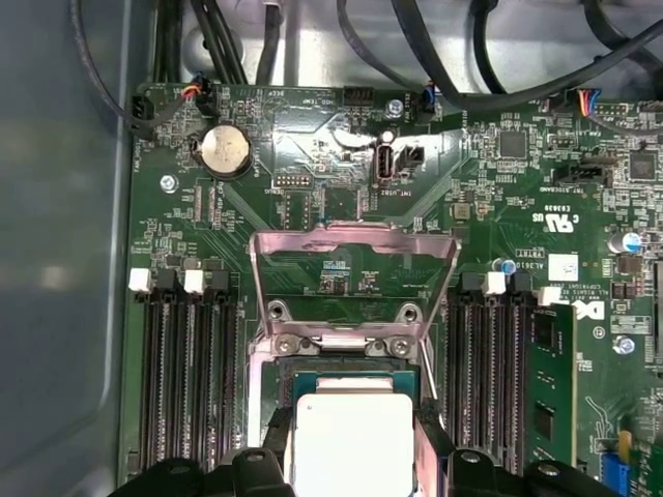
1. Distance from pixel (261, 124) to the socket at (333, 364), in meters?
Close to 0.10 meters.
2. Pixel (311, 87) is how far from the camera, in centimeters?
The camera is 18 centimeters from pixel (311, 87).
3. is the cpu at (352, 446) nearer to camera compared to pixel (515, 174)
yes
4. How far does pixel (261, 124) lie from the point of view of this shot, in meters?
0.17 meters, roughly.
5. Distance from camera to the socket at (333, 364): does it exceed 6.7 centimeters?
yes
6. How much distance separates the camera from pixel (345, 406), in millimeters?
Looks like 150 millimeters.
